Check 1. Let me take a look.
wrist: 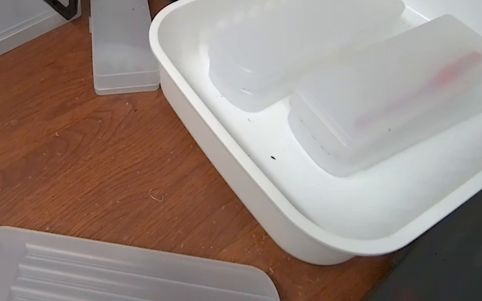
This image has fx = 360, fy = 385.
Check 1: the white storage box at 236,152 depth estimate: 252 mm
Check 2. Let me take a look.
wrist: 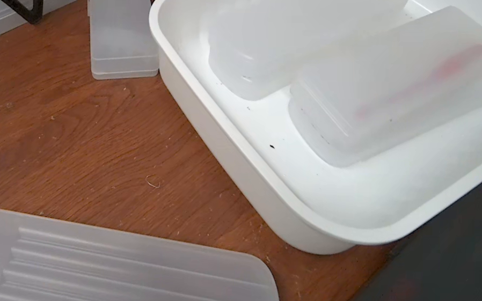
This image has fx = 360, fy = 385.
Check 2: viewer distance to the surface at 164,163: 304 mm
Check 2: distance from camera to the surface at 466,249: 302 mm
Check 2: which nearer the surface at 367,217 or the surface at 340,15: The surface at 367,217
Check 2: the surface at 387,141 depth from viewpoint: 344 mm
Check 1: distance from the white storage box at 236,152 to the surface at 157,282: 99 mm
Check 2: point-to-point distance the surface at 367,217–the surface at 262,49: 156 mm
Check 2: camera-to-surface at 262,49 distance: 343 mm
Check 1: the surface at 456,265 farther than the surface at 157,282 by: 53 mm
